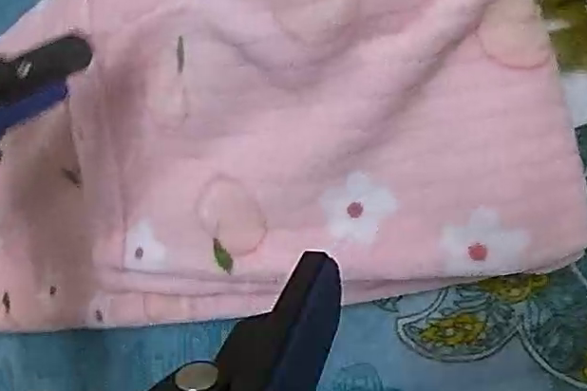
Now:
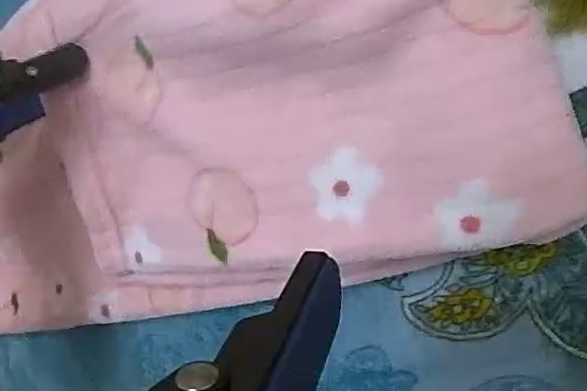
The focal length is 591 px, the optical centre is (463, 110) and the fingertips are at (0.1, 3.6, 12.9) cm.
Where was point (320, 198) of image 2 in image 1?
[331, 217]
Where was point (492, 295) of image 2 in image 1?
[484, 320]
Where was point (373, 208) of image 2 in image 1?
[384, 230]
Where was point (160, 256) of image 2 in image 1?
[163, 255]
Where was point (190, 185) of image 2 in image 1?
[200, 191]
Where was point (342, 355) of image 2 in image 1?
[334, 372]
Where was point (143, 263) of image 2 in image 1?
[146, 260]
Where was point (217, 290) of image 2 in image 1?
[214, 301]
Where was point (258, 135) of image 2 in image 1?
[273, 150]
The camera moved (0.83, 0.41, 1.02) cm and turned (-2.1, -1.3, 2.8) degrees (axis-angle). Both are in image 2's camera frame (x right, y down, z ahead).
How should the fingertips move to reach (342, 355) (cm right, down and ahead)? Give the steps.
In image 1: (334, 372)
Lens distortion: noticeable, but triangulation still works here
With the camera's turn undone = (334, 372) rotated by (2.1, 1.3, -2.8) degrees = (362, 351)
Parallax in x = 362 - 342 = 20 px
Pixels from centre = 362 - 463 = -101 px
Depth = (focal length * move right - pixels from centre * move ahead) / parallax = (591 * 0.83 - (-101) * 1.02) / 20 = (490.53 - (-103.02)) / 20 = 593.55 / 20 = 29.7 cm
Right of the camera ~ -6.6 cm
Down from the camera ~ 13.4 cm
From the fingertips = (right, down, depth) - fingertips = (-6.6, 13.4, 29.7) - (0.1, 3.6, 12.9) = (-6.7, 9.8, 16.8) cm
Would closing now pinch that exact spot? no
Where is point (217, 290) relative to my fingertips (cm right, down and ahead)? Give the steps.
In image 1: (214, 301)
Lens distortion: noticeable, but triangulation still works here
With the camera's turn undone = (214, 301) rotated by (2.1, 1.3, -2.8) degrees = (241, 287)
Parallax in x = 241 - 217 = 24 px
Pixels from centre = 241 - 463 = -222 px
Depth = (focal length * move right - pixels from centre * move ahead) / parallax = (591 * 0.83 - (-222) * 1.02) / 24 = (490.53 - (-226.44)) / 24 = 716.97 / 24 = 29.9 cm
Right of the camera ~ -13.8 cm
Down from the camera ~ 10.1 cm
From the fingertips = (right, down, depth) - fingertips = (-13.8, 10.1, 29.9) - (0.1, 3.6, 12.9) = (-13.9, 6.5, 17.0) cm
Would closing now pinch that exact spot? no
